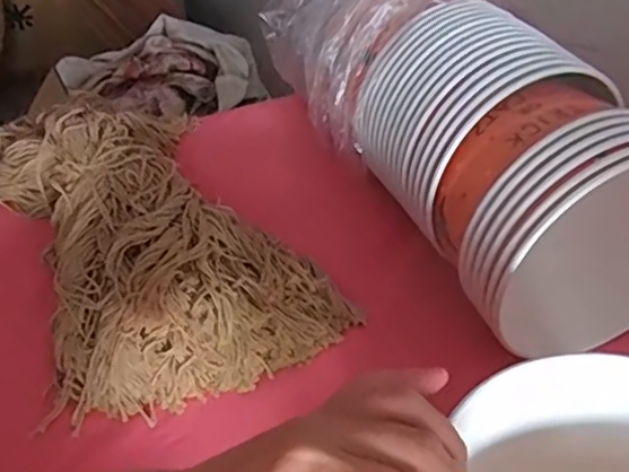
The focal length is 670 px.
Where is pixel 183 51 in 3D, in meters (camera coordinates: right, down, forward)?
(-0.225, -0.317, 1.131)

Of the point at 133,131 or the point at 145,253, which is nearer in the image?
the point at 145,253

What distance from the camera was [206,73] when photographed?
1157 millimetres

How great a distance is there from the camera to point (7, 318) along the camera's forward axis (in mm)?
493

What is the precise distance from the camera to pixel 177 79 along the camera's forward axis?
3.718 feet

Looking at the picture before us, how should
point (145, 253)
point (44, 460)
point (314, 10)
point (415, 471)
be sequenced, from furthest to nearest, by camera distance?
point (314, 10)
point (145, 253)
point (44, 460)
point (415, 471)

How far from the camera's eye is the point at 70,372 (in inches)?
17.55

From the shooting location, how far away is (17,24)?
84.09 inches

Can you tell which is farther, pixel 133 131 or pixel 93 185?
pixel 133 131

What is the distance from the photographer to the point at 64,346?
0.46 m

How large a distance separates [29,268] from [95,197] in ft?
0.26

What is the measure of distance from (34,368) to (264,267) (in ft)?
0.58

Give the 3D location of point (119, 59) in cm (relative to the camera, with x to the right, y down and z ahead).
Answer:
(-35.5, -32.1, 119.0)

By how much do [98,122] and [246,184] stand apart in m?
0.14

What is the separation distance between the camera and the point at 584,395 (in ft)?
1.05

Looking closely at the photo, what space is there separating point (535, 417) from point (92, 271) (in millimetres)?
316

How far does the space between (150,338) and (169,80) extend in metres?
0.77

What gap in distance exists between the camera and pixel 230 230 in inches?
20.64

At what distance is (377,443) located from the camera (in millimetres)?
242

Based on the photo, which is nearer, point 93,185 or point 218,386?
point 218,386

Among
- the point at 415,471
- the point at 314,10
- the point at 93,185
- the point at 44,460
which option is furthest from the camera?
the point at 314,10

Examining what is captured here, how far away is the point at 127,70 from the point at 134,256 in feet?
2.53

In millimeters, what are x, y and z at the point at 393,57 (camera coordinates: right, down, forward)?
(62, -140, 526)
